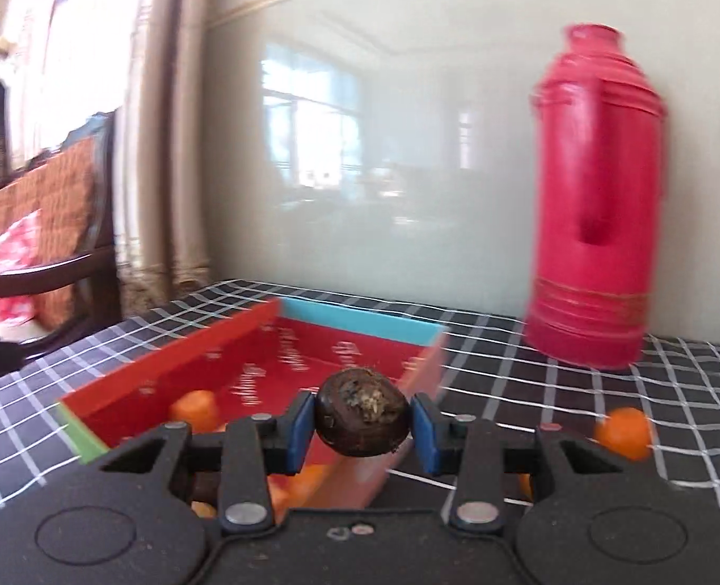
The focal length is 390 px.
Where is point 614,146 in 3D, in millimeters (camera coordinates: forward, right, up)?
(282, 229, 134)

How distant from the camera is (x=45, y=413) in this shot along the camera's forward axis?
0.813ft

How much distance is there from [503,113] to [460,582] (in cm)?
52.9

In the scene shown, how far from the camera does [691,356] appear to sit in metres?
0.331

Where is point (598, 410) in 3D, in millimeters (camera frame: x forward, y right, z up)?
(267, 194, -94)

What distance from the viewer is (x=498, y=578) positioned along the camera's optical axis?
0.040m

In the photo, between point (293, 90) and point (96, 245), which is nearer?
point (293, 90)

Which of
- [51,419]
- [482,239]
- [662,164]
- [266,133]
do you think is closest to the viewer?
[51,419]

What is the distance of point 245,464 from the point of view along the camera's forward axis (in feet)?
0.230

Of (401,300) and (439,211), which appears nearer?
(439,211)

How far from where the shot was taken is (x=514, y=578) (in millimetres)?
39

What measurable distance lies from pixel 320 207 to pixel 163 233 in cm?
29.1

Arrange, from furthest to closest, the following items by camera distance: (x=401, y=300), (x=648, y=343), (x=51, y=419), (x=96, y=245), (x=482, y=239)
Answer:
(x=96, y=245) → (x=401, y=300) → (x=482, y=239) → (x=648, y=343) → (x=51, y=419)

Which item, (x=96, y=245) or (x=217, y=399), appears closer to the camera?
(x=217, y=399)

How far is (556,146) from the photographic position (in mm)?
323

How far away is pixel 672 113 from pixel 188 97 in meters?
0.754

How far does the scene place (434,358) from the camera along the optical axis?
0.272 m

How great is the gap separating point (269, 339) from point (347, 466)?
217 millimetres

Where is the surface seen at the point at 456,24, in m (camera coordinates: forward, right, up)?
(0.448, 0.135, 0.381)

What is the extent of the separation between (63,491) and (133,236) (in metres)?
0.671

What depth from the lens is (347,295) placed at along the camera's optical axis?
576mm

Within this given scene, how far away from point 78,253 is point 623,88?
3.017 feet

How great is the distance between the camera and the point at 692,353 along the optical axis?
0.339 metres
